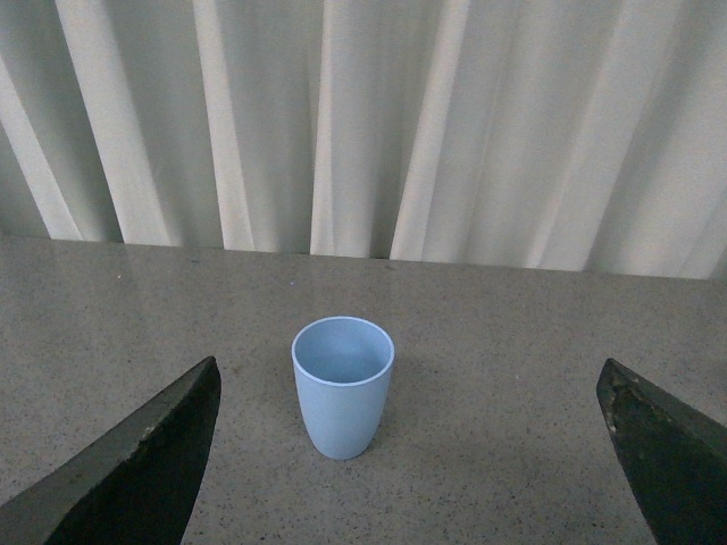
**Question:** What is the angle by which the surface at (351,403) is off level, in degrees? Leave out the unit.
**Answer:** 82

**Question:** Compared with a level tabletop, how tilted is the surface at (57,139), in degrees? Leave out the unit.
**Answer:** 89

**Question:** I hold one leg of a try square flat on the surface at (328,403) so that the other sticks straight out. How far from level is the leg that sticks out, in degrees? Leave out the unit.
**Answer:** 7

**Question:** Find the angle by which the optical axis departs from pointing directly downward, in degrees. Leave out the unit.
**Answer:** 59

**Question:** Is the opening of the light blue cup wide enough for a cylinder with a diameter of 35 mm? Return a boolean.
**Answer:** true

